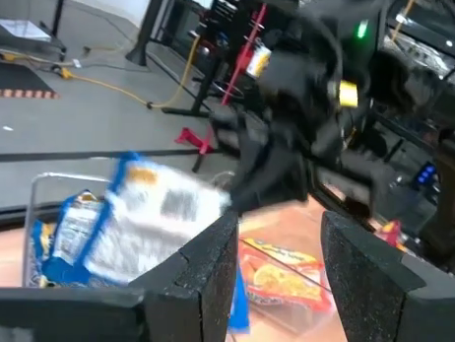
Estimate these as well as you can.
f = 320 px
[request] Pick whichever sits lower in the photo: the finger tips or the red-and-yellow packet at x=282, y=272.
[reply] the red-and-yellow packet at x=282, y=272
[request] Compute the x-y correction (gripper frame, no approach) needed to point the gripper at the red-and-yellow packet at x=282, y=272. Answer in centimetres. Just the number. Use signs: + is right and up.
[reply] [3, -22]
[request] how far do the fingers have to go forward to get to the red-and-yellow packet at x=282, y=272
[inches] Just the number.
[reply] 10
